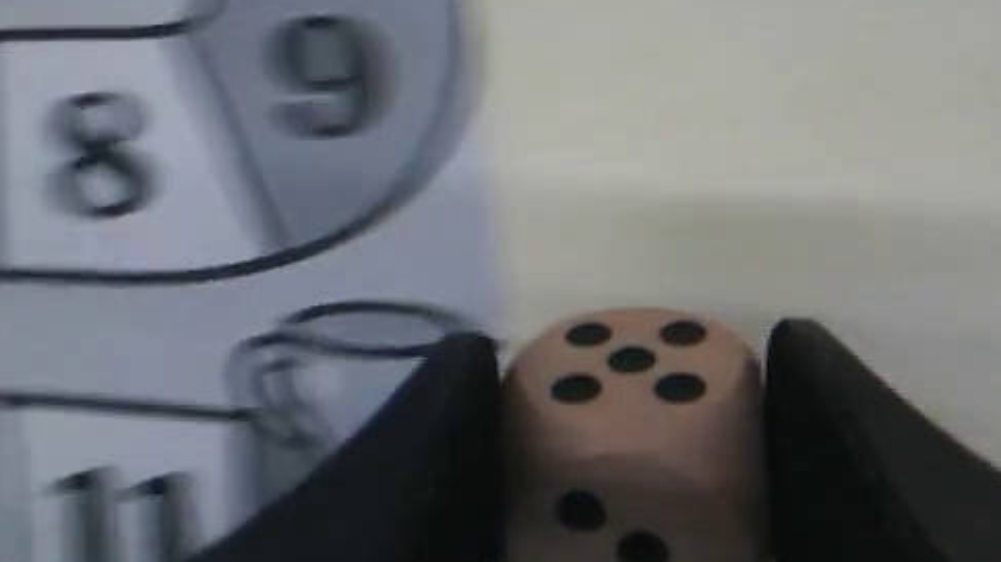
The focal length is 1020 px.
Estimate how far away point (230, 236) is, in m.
0.18
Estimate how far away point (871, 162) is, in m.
0.17
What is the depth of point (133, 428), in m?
0.18
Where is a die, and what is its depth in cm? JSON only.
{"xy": [633, 465], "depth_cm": 10.6}
